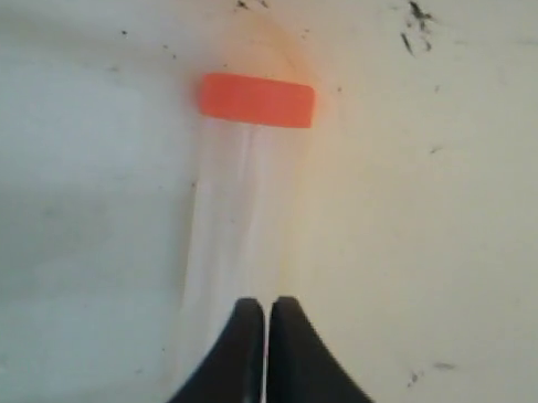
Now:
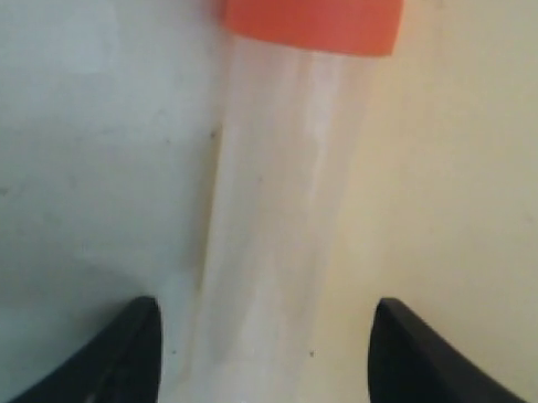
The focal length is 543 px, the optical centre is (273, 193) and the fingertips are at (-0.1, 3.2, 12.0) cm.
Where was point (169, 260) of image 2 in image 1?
[157, 282]
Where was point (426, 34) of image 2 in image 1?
[334, 114]
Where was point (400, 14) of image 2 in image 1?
[313, 102]
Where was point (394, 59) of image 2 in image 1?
[312, 129]
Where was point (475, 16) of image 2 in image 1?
[359, 100]
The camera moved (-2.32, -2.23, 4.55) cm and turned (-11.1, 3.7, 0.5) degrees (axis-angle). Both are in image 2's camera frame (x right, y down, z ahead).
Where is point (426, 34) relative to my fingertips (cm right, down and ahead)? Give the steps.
Match in image 1: (334, 114)
Lens distortion: small
With the camera's turn undone = (334, 114) rotated by (11.1, -3.7, -0.5) degrees = (300, 2)
Parallax in x = 300 − 426 = -126 px
Pixels from centre = 300 − 273 = 27 px
Depth = (focal length × move right − pixels from centre × move ahead) / parallax = (543 × (-2.32) − 27 × 4.55) / (-126) = (-1259.76 − 122.85) / (-126) = -1382.61 / (-126) = 11.0 cm
Right of the camera = (x − centre x) × depth / focal length = (426 − 273) × 11.0 / 543 = 3.1 cm
Down from the camera = (y − centre y) × depth / focal length = (34 − 193) × 11.0 / 543 = -3.2 cm
From the fingertips = (right, down, depth) − fingertips = (3.1, -3.2, 11.0) − (-0.1, 3.2, 12.0) = (3.2, -6.4, -1.0) cm
Would the fingertips close on that exact spot? no
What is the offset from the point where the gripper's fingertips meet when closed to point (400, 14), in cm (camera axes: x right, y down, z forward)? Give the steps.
Match in image 1: (313, 102)
Lens distortion: small
With the camera's turn undone = (313, 102) rotated by (11.1, -3.7, -0.5) degrees = (278, -11)
Parallax in x = 278 − 400 = -122 px
Pixels from centre = 278 − 273 = 5 px
Depth = (focal length × move right − pixels from centre × move ahead) / parallax = (543 × (-2.32) − 5 × 4.55) / (-122) = (-1259.76 − 22.75) / (-122) = -1282.51 / (-122) = 10.5 cm
Right of the camera = (x − centre x) × depth / focal length = (400 − 273) × 10.5 / 543 = 2.5 cm
Down from the camera = (y − centre y) × depth / focal length = (14 − 193) × 10.5 / 543 = -3.5 cm
From the fingertips = (right, down, depth) − fingertips = (2.5, -3.5, 10.5) − (-0.1, 3.2, 12.0) = (2.6, -6.7, -1.5) cm
Would the fingertips close on that exact spot? no
